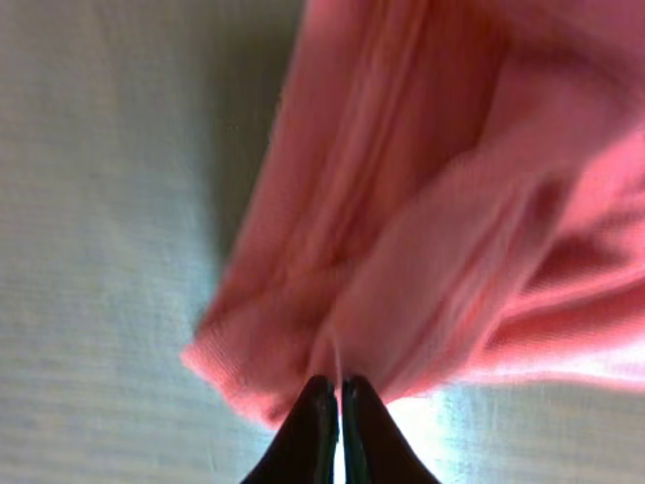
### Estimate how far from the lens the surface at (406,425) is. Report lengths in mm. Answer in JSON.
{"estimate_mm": 122}

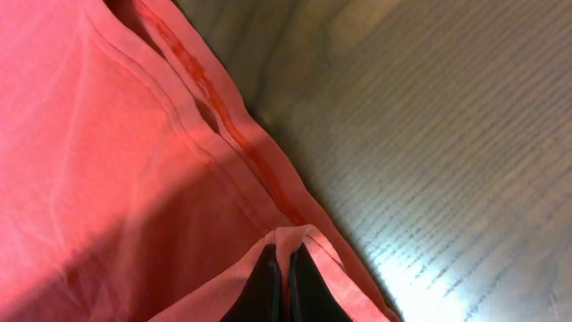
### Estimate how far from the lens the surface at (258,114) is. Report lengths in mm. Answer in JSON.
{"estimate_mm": 164}

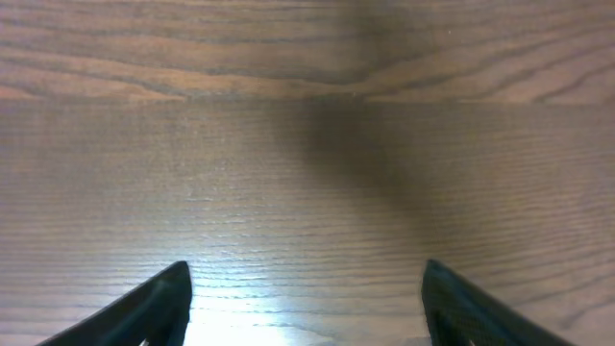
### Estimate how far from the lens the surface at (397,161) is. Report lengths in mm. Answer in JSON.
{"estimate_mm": 242}

